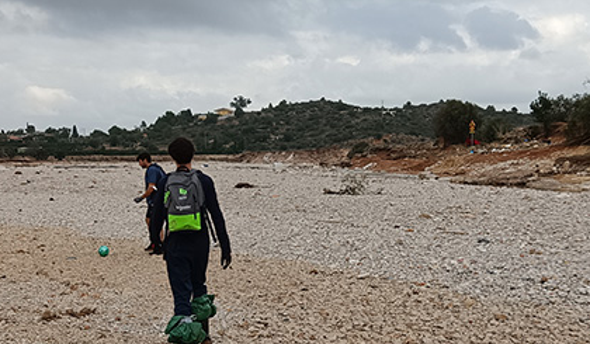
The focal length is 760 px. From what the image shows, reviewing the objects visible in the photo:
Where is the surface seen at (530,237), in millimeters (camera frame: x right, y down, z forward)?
(4229, 1221, 13994)

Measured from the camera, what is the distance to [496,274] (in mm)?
11194

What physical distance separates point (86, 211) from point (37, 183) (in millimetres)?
15009

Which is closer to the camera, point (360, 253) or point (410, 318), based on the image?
point (410, 318)

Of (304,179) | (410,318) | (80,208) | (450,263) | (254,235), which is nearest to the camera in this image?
(410,318)

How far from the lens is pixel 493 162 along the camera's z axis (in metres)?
38.8

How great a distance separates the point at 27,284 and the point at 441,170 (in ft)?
103

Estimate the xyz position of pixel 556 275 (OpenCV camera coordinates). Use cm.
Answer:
(367, 148, 1088)

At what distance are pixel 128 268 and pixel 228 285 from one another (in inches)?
90.7

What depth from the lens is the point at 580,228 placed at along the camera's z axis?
49.0 ft

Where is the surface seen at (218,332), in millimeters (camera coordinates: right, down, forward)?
(-849, 1770, 8262)

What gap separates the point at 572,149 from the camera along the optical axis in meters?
36.1

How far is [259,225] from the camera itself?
689 inches

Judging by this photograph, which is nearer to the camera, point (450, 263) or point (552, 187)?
point (450, 263)

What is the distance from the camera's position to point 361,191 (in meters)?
24.7

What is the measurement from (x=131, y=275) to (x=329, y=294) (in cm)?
324

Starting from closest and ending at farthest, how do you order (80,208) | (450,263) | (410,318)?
(410,318)
(450,263)
(80,208)

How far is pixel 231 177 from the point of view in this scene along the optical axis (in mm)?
39226

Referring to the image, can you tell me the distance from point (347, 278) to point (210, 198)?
4.95 meters

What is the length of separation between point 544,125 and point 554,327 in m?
42.0

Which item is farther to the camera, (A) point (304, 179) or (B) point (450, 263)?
(A) point (304, 179)

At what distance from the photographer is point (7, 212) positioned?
70.8 ft

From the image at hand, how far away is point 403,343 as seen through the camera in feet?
26.9
